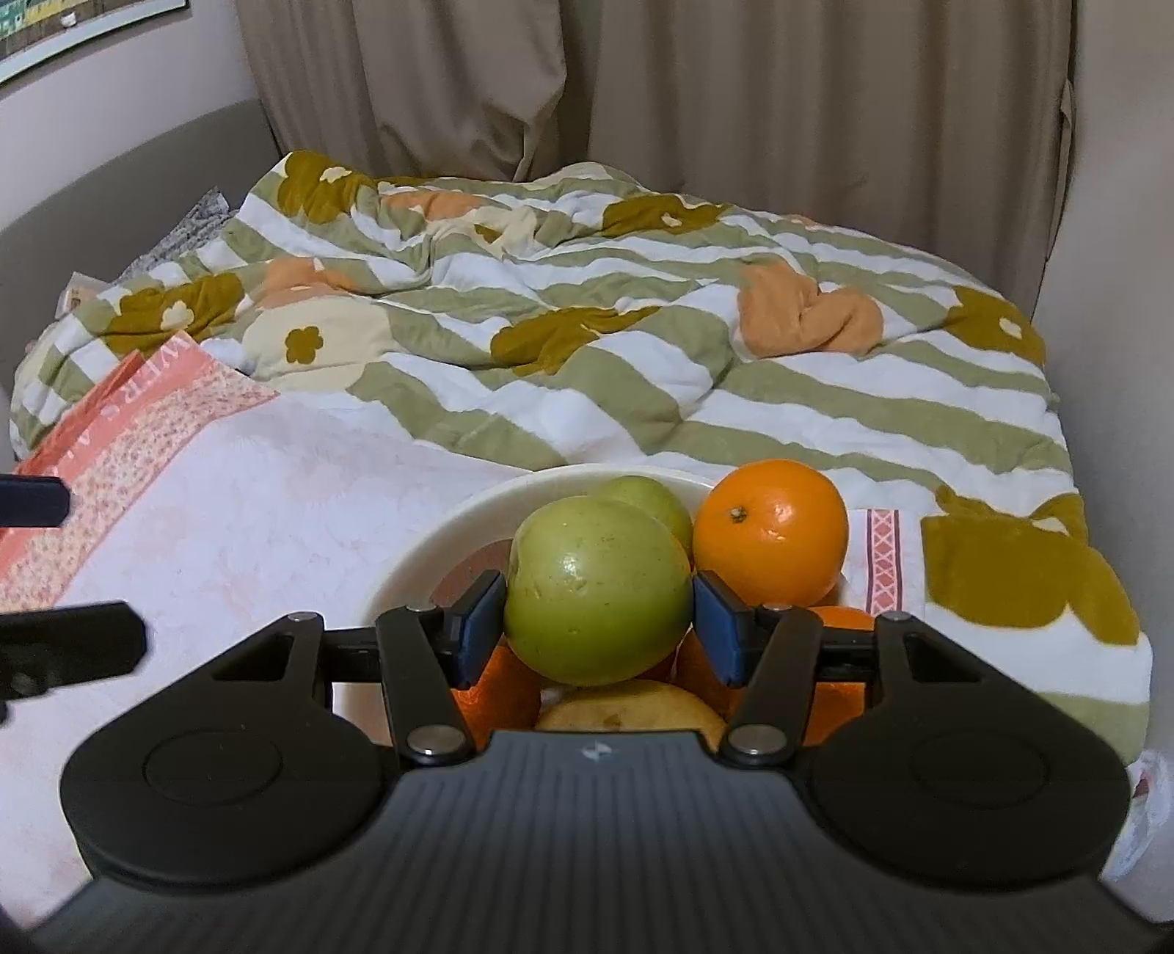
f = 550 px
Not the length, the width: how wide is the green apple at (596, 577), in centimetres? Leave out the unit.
4.4

